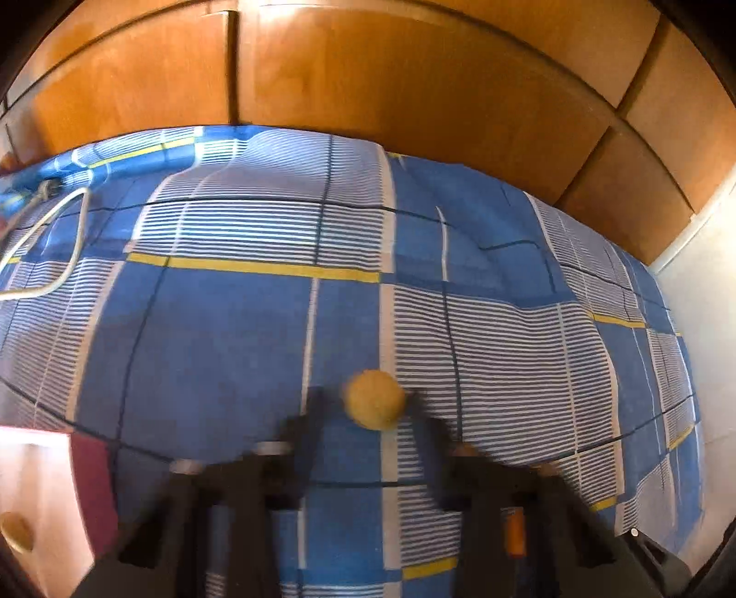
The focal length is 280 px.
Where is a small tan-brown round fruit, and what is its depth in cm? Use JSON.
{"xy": [374, 397], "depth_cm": 11.3}
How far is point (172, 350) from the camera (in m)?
0.119
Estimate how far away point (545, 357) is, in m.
0.162
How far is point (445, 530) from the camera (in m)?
0.104
